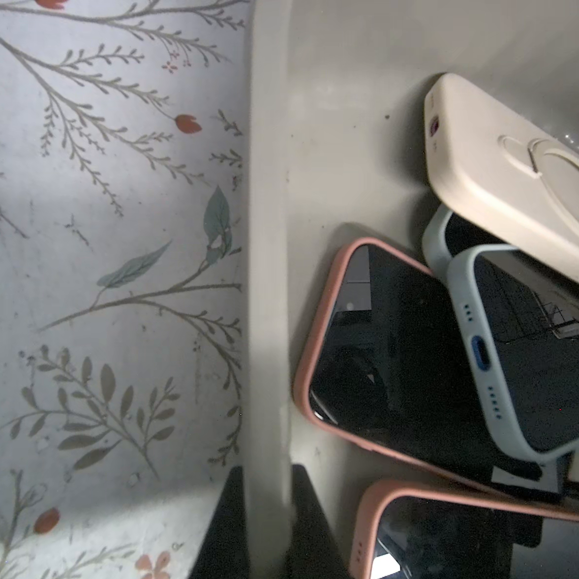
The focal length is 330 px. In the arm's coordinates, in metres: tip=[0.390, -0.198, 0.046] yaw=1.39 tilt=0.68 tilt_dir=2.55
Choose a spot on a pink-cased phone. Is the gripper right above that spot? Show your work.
Pink-cased phone: pixel (383, 490)
Going straight down, the gripper lands at: (237, 449)
Error right in the image ≈ 0.045 m
Error up in the image ≈ -0.009 m
Image right, in the arm's axes = (cos(yaw), sin(yaw)) = (cos(1.39), sin(1.39)) = (0.180, 0.984)
Image up, in the arm's axes = (-sin(yaw), cos(yaw)) = (-0.984, 0.180)
Move = error right * image right + error up * image up = 0.045 * (0.180, 0.984) + (-0.009) * (-0.984, 0.180) = (0.017, 0.043) m
New position = tip + move = (0.390, -0.198) + (0.017, 0.043) = (0.407, -0.155) m
Distance to move = sqrt(0.017^2 + 0.043^2) = 0.046 m
Lined up (within 0.02 m)? 0.046 >= 0.02, so no
